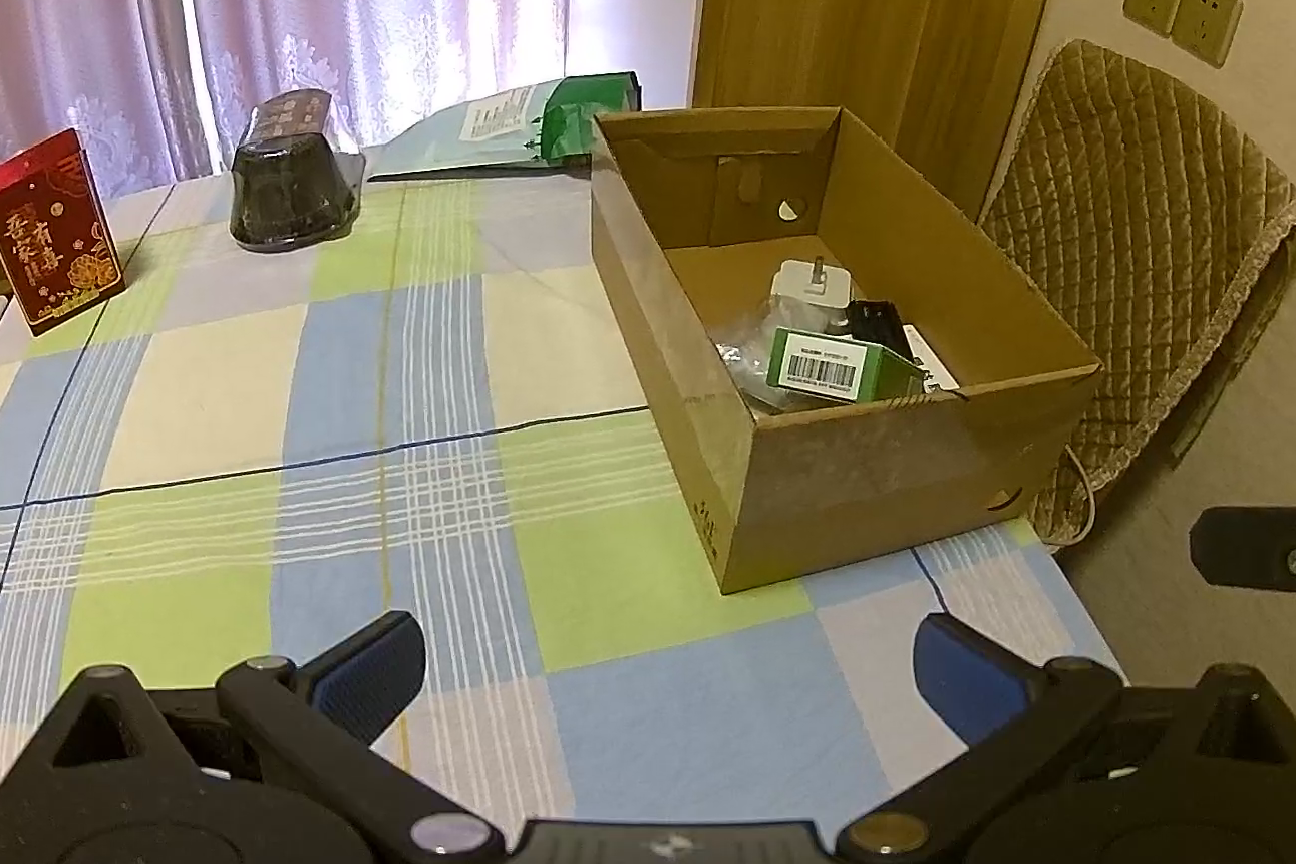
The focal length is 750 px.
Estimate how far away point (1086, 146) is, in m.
0.76
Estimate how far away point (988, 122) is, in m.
0.95
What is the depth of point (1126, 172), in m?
0.71
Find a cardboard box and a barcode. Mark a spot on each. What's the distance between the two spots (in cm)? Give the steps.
Cardboard box: pixel (701, 197), depth ≈ 59.1 cm
Barcode: pixel (801, 369), depth ≈ 35.7 cm
Offset across the image ≈ 16.8 cm
Depth offset = 59.1 - 35.7 = 23.4 cm
Total distance = √(offset across the image² + depth offset²) = √(16.8² + 23.4²) = 28.8 cm
